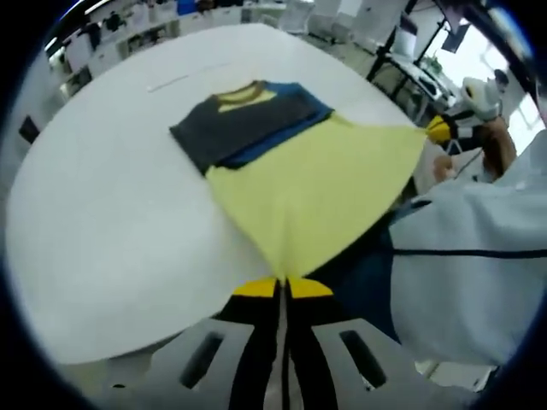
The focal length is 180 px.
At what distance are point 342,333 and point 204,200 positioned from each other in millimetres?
261

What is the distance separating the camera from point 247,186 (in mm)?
264

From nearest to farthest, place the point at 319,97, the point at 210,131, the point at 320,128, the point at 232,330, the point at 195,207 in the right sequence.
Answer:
1. the point at 232,330
2. the point at 195,207
3. the point at 210,131
4. the point at 320,128
5. the point at 319,97

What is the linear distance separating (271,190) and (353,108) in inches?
14.73

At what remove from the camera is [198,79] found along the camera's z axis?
391 mm

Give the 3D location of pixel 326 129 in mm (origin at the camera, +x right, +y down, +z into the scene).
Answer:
(95, -146, 347)

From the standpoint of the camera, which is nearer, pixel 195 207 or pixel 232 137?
pixel 195 207

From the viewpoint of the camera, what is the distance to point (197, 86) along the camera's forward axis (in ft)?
1.237

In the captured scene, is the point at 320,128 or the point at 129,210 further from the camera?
the point at 320,128

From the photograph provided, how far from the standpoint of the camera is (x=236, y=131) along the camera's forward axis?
0.321m

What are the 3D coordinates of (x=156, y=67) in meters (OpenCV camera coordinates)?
(-0.456, -0.487, 0.412)

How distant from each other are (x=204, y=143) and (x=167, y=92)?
0.262 meters

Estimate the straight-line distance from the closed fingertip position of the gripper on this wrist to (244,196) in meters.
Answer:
0.153

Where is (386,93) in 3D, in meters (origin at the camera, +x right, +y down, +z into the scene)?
(1.464, -1.472, 1.869)

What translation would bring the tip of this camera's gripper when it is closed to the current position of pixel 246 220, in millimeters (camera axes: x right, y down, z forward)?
(-45, -22, 126)

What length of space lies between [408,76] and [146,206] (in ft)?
2.907

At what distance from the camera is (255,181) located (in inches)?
10.51

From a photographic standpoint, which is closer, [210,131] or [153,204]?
[153,204]

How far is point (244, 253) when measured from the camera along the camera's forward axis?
246 mm

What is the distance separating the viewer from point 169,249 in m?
0.226

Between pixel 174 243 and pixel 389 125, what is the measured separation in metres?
0.606

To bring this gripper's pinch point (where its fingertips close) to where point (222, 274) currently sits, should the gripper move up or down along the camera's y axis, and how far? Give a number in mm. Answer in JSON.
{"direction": "down", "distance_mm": 53}

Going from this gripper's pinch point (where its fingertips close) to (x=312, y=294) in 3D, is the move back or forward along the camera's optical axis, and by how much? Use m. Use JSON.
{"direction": "back", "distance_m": 0.037}

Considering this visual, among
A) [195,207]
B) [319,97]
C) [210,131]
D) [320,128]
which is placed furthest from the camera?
[319,97]

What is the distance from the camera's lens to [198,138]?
0.978 ft

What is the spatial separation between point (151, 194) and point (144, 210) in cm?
3.1

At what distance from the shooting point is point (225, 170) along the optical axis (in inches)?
11.37
